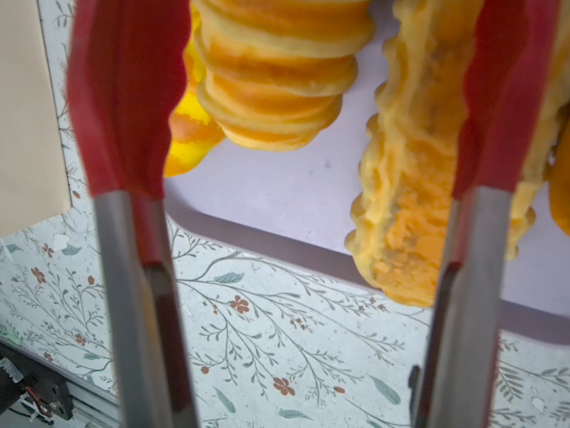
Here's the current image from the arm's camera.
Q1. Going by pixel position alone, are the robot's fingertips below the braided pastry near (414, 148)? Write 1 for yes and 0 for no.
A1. 1

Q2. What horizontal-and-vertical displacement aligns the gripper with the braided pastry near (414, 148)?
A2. Right 4.2 cm, up 4.5 cm

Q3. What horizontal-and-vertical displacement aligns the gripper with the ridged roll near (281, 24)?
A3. Left 0.5 cm, up 8.2 cm

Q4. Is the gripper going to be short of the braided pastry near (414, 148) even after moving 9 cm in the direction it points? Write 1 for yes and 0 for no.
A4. 0

